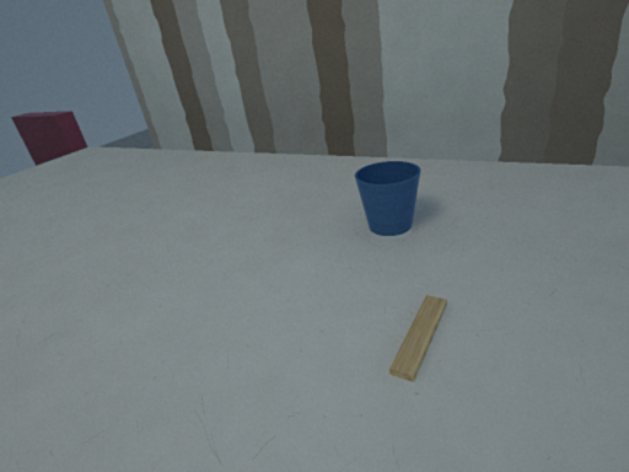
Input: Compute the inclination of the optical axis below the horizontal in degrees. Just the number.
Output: 29
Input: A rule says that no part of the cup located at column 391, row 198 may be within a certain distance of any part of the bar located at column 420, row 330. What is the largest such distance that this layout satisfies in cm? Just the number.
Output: 13
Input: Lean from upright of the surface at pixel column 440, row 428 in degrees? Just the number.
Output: 90
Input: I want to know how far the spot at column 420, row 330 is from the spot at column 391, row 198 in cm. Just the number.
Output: 18
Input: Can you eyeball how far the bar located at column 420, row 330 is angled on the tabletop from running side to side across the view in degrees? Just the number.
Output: 60
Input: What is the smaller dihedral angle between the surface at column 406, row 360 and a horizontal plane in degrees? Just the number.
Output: 0
